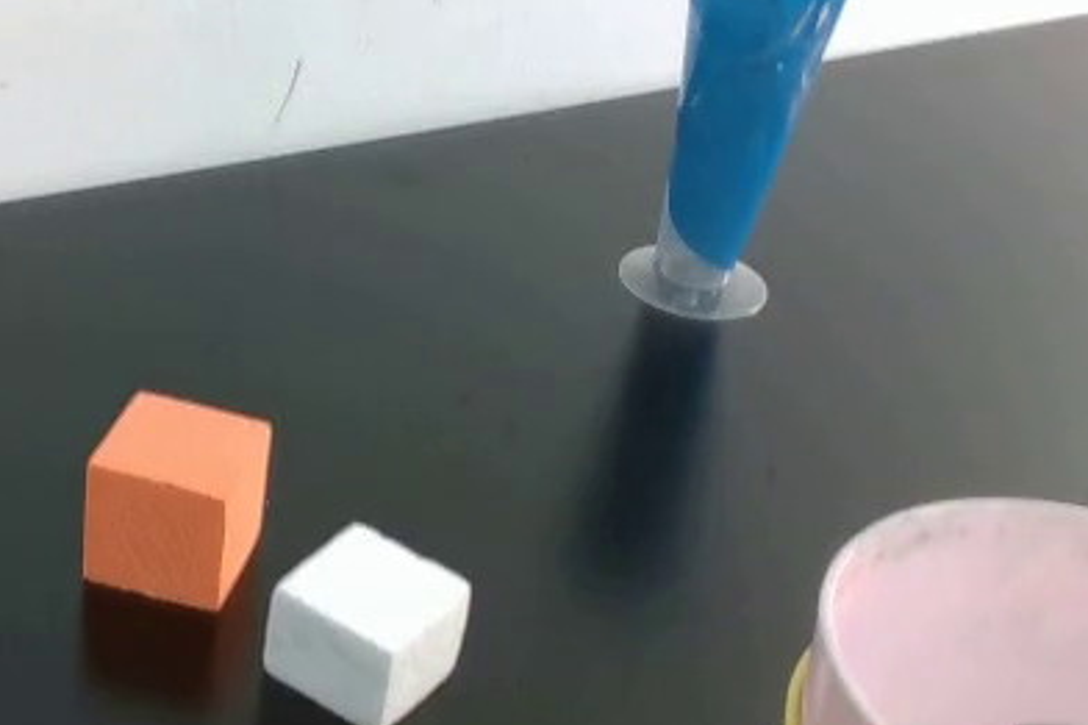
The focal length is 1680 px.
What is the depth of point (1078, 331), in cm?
62.0
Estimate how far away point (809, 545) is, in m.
0.476
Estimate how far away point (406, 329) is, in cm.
56.4
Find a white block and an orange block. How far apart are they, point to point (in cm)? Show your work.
White block: pixel (367, 618), depth ~ 38.1 cm
Orange block: pixel (176, 479), depth ~ 40.4 cm
Difference across the image ~ 5.5 cm
Depth difference = 40.4 - 38.1 = 2.3 cm
Distance = sqrt(difference across the image**2 + depth difference**2) = sqrt(5.5**2 + 2.3**2) = 6.0 cm
